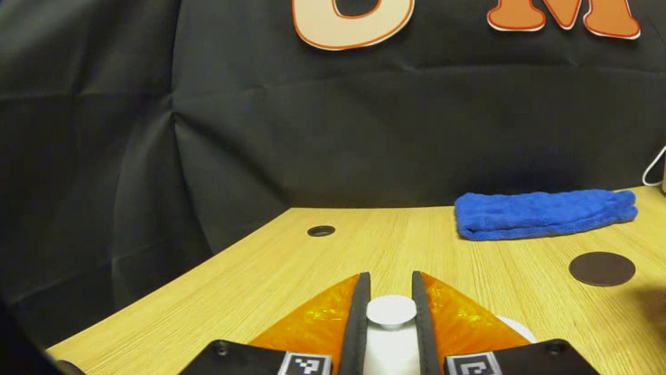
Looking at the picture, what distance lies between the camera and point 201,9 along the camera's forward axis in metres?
0.56

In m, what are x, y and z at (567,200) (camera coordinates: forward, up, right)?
(0.408, -0.043, 0.430)

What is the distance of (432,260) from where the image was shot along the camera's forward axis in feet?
1.31

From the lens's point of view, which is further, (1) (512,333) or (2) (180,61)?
(2) (180,61)

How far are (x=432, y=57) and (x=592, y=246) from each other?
1.588ft

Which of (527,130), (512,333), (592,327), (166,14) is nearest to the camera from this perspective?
(512,333)

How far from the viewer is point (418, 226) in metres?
0.54

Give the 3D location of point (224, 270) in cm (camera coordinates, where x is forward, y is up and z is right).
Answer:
(42.7, -15.3, -17.8)

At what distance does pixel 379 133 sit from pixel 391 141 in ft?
0.11

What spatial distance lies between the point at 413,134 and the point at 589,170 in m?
0.41

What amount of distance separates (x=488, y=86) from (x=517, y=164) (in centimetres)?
19.7

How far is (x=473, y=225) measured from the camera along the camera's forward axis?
445 millimetres

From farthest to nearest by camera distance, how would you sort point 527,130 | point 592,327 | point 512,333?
point 527,130, point 592,327, point 512,333

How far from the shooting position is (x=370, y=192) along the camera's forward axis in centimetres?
66.3

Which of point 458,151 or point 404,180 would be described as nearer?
point 458,151

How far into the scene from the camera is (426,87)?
20.32 inches

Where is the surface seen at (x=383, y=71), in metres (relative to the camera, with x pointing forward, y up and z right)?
(0.535, 0.265, 0.097)

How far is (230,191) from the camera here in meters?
0.73

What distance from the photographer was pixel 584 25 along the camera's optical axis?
12.28 inches

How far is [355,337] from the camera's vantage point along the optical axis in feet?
0.30

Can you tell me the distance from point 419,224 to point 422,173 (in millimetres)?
130

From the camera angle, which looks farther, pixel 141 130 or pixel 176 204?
pixel 176 204

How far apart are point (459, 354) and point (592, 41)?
2.142 feet
